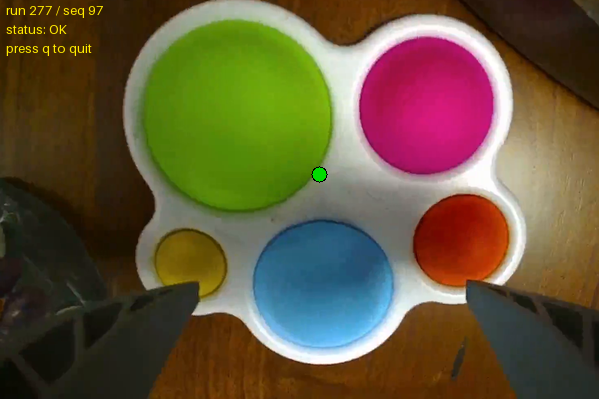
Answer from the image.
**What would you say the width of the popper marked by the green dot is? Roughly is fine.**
0.11m

